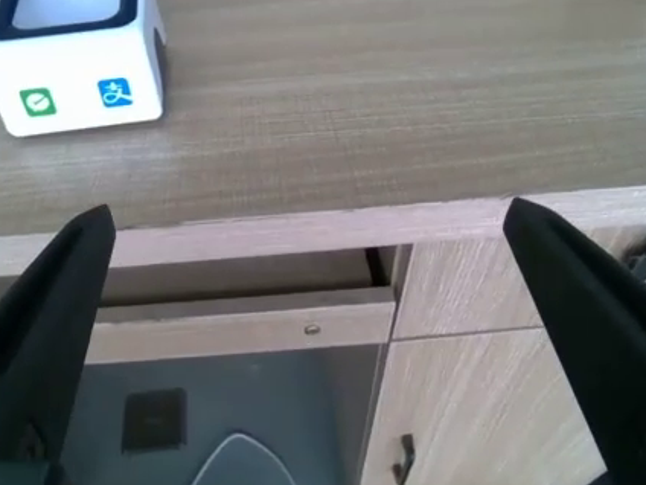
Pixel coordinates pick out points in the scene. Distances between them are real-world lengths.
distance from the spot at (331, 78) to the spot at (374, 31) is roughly 0.080 m
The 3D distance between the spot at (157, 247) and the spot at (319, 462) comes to 0.739 m.
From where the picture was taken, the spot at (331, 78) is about 0.348 m away.
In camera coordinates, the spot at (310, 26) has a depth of 0.404 m.
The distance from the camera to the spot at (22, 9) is 0.280 m.
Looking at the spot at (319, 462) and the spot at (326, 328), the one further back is the spot at (319, 462).
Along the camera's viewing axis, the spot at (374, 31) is 0.397 m out.
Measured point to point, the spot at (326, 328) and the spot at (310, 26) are 0.243 m apart.
